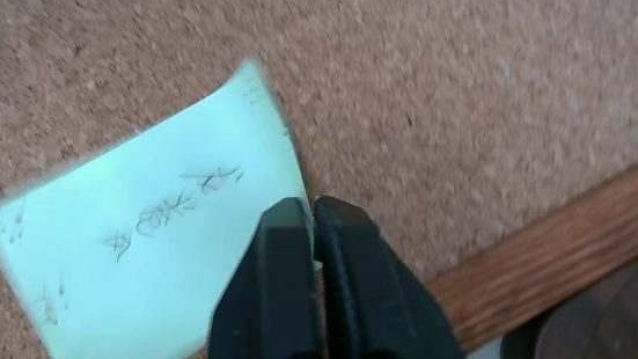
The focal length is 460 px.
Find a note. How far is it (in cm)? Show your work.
Position in the image: (118, 254)
Endpoints: (31, 322), (299, 168)
Span in pixels = sqrt((299 - 31)^2 + (322 - 168)^2) = 309 px
Physical span: about 7.1 cm
Depth = focal length * physical span / span in pixels = 460 * 7.1 / 309 = 10.6 cm
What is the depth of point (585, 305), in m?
0.107
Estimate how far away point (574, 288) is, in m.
0.106
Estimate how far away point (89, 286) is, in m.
0.105
